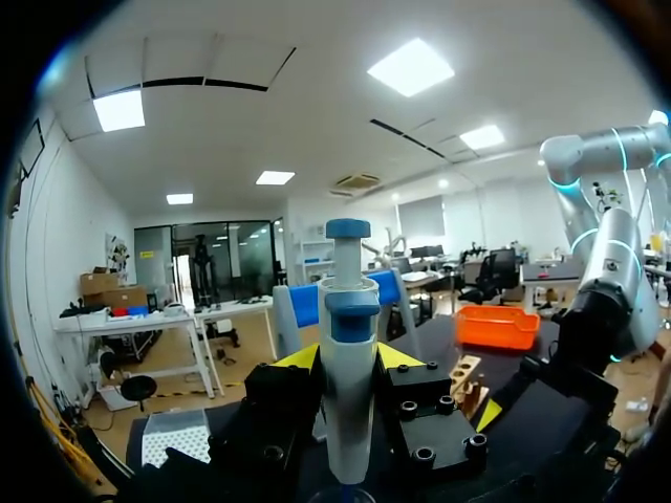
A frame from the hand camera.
**Question:** Answer this for the image: the spot at pixel (382, 80) closer to the camera than the spot at pixel (262, 281)? Answer yes or no.
**Answer:** Yes.

**Question:** Answer this for the image: the spot at pixel (257, 149) closer to the camera than the spot at pixel (319, 173)? Answer yes or no.
**Answer:** Yes.

**Question:** Depth reading at the spot at pixel (252, 144)?
**Answer:** 8.0 ft, roughly.

**Question:** What distance is the spot at pixel (500, 117) from the camera at?
**Answer:** It's roughly 6.1 ft from the lens.

**Question:** Please report the distance between the lens and the spot at pixel (417, 281).
**Answer:** Somewhere near 7.5 ft.

